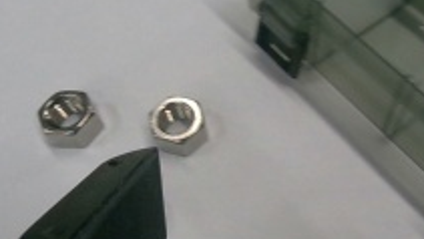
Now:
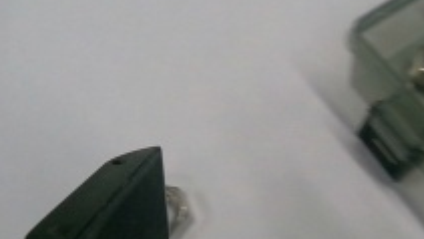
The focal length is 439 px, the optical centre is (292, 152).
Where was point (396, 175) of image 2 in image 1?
[293, 73]
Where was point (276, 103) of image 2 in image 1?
[182, 27]
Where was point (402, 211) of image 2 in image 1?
[301, 105]
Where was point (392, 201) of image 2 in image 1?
[294, 100]
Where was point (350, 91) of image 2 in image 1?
[250, 14]
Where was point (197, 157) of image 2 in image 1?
[107, 75]
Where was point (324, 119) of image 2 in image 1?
[227, 37]
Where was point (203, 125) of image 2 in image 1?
[113, 48]
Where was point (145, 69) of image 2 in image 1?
[56, 6]
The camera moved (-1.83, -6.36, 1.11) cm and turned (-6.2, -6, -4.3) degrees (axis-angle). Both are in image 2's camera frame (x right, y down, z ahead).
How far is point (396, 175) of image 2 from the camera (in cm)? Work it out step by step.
Same point in image 1: (293, 73)
Lens distortion: small
Without the rotation = (293, 73) rotated by (6.2, 6, 4.3) degrees = (348, 24)
Parallax in y = 24 - 175 = -151 px
Pixels from centre = 24 - 152 = -128 px
Depth = (focal length * move down - pixels from centre * move ahead) / parallax = (439 * (-6.36) - (-128) * 1.11) / (-151) = (-2792.04 - (-142.08)) / (-151) = -2649.96 / (-151) = 17.5 cm
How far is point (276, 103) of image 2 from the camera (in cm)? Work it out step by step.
Same point in image 1: (182, 27)
Lens distortion: small
Without the rotation = (182, 27) rotated by (6.2, 6, 4.3) degrees = (238, -30)
Parallax in y = -30 - 103 = -133 px
Pixels from centre = -30 - 152 = -182 px
Depth = (focal length * move down - pixels from centre * move ahead) / parallax = (439 * (-6.36) - (-182) * 1.11) / (-133) = (-2792.04 - (-202.02)) / (-133) = -2590.02 / (-133) = 19.5 cm
